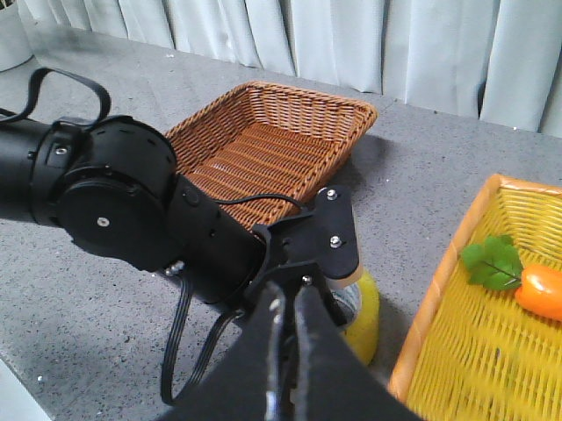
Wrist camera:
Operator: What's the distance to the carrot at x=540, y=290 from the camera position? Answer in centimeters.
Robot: 36 centimeters
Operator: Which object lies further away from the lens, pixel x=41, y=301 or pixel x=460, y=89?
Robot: Pixel x=460, y=89
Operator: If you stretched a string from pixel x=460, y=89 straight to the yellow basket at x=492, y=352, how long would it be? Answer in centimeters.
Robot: 39 centimeters
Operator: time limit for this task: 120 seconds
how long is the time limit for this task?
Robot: the time limit is 120 seconds.
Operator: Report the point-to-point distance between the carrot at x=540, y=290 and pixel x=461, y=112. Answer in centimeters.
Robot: 35 centimeters
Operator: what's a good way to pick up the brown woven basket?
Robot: grip it by the rim and lift it gently, keeping it level.
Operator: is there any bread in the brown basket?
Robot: no, the brown basket looks empty.
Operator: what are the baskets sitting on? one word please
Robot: table
